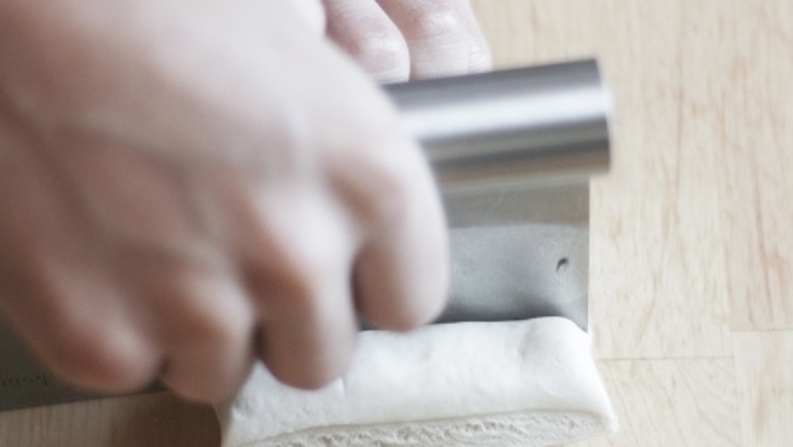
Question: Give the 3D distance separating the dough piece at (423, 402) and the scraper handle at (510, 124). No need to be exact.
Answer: About 8 centimeters

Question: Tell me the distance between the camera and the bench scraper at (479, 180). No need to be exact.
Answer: About 42 centimeters

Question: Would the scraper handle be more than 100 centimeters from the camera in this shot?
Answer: No

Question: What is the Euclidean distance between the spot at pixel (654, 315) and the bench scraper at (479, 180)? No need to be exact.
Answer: About 10 centimeters

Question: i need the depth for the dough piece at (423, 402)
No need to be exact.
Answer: About 47 centimeters

